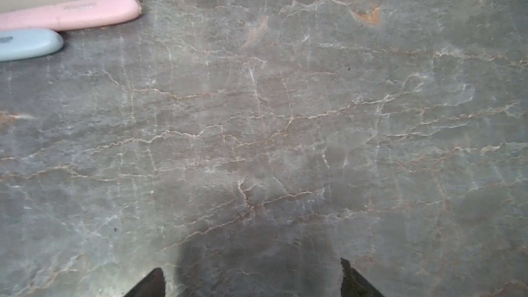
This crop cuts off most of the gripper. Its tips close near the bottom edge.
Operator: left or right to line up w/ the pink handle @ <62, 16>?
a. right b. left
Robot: b
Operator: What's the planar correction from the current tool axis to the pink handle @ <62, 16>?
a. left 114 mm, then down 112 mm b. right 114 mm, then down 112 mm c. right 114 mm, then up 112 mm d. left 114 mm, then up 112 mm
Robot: d
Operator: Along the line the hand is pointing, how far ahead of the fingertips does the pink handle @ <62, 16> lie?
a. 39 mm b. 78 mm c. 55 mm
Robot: b
